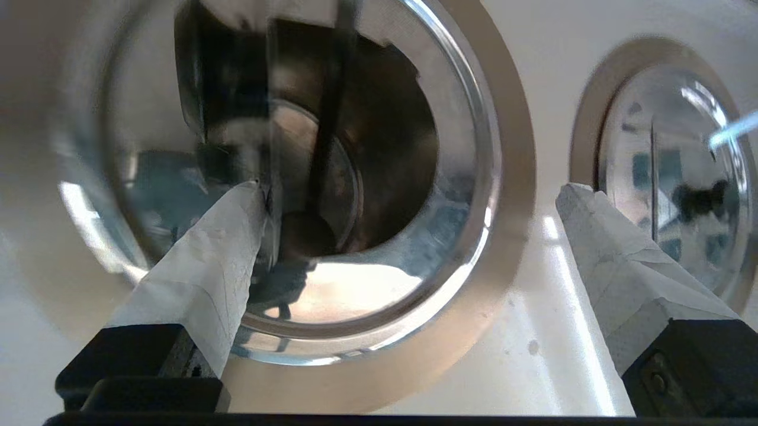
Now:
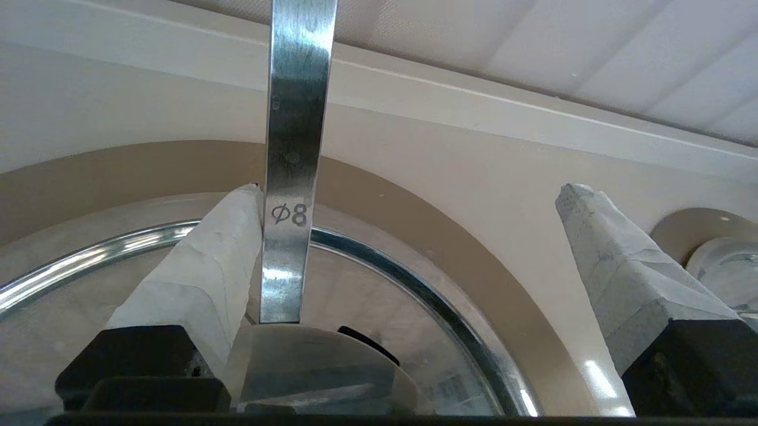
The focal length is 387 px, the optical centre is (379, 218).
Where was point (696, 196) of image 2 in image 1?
[669, 28]
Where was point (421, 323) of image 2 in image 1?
[437, 57]
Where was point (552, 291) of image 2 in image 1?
[529, 65]
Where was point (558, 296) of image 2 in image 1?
[531, 69]
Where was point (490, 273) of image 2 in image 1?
[489, 39]
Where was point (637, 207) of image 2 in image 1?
[616, 24]
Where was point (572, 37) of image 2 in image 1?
out of view
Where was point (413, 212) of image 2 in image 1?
out of view
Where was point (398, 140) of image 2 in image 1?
out of view
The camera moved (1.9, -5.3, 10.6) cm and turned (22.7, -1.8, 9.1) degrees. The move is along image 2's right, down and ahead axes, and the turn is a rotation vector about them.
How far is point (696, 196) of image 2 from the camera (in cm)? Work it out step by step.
In image 1: (669, 28)
Lens distortion: small
Without the rotation = (669, 28) rotated by (-22.7, 1.8, -9.1) degrees = (632, 154)
Parallax in x = 632 - 696 = -64 px
Pixels from centre = 632 - 379 = 253 px
Depth = (focal length * move right - pixels from centre * move ahead) / parallax = (387 * 1.9 - 253 * 10.6) / (-64) = (735.3 - 2681.8) / (-64) = -1946.5 / (-64) = 30.4 cm
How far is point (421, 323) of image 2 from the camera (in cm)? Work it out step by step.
In image 1: (437, 57)
Lens distortion: small
Without the rotation = (437, 57) rotated by (-22.7, 1.8, -9.1) degrees = (432, 211)
Parallax in y = 211 - 323 = -112 px
Pixels from centre = 211 - 218 = -7 px
Depth = (focal length * move down - pixels from centre * move ahead) / parallax = (387 * (-5.3) - (-7) * 10.6) / (-112) = (-2051.1 - (-74.2)) / (-112) = -1976.9 / (-112) = 17.7 cm
